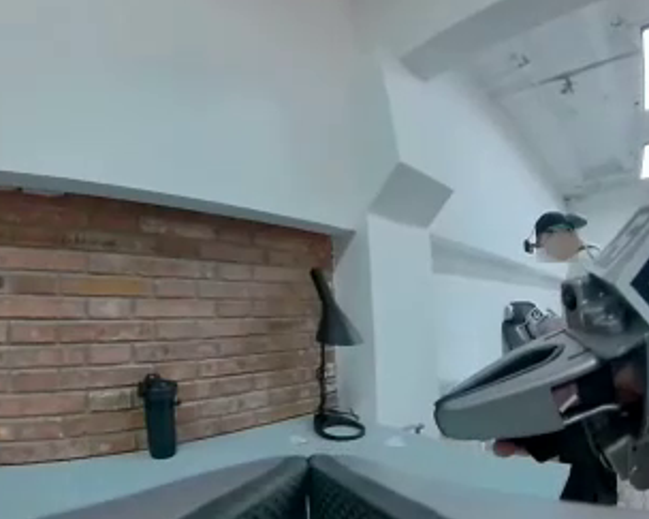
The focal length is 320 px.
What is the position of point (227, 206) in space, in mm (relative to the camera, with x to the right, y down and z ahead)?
(-263, -148, 852)

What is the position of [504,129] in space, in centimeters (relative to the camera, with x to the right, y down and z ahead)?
(170.5, -125.9, 278.5)

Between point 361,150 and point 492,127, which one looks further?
point 492,127

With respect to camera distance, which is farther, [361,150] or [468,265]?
[468,265]

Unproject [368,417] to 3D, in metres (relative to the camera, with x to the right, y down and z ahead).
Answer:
(0.156, 0.547, 1.031)

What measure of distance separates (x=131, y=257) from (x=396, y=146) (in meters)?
0.879

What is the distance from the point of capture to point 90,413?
0.622m

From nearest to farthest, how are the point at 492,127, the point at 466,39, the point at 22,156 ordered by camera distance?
the point at 22,156 → the point at 466,39 → the point at 492,127

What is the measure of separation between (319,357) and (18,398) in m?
0.915

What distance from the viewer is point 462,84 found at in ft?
7.345

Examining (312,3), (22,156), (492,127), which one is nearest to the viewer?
(22,156)

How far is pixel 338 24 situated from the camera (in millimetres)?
1320

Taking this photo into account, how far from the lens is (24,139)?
51.9 centimetres

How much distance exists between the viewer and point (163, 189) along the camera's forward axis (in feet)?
2.371

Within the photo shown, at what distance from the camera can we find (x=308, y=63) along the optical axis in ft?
3.705

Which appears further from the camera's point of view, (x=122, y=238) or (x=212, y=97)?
(x=212, y=97)

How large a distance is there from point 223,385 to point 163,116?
760 millimetres

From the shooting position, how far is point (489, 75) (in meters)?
2.408

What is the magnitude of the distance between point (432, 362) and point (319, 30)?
144.3cm

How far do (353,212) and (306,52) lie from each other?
645 mm

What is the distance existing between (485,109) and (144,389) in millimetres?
3012

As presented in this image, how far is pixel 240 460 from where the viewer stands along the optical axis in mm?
674

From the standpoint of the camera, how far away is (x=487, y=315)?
225.0cm
